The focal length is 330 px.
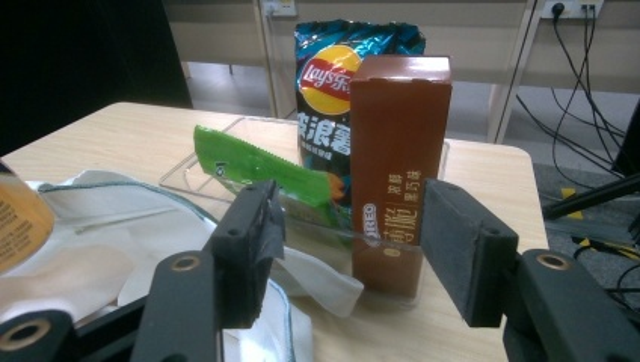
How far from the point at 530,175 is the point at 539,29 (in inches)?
45.41

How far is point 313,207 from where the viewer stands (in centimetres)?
22.8

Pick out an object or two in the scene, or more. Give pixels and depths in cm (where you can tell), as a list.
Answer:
- clear tray (316, 228)
- brown carton (397, 159): 19.5 cm
- chip bag (332, 97): 27.1 cm

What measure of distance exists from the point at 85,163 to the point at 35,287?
302 millimetres

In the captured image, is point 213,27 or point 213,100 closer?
point 213,27

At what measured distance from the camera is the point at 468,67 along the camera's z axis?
141.5 cm

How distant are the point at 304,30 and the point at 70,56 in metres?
1.41

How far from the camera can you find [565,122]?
1719 mm

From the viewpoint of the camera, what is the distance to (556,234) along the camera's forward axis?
116.4cm

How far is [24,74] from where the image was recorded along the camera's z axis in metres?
1.16

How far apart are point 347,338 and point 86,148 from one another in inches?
21.20

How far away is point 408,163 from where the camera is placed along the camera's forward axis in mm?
195

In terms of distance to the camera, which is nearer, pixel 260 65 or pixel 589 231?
pixel 589 231

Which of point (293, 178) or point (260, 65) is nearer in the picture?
point (293, 178)

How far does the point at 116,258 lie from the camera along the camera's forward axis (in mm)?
295

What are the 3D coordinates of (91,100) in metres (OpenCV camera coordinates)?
(-0.970, -0.347, 1.386)

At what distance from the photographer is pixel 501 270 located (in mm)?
71

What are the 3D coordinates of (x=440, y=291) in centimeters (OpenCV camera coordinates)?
(10.5, 9.6, 28.5)
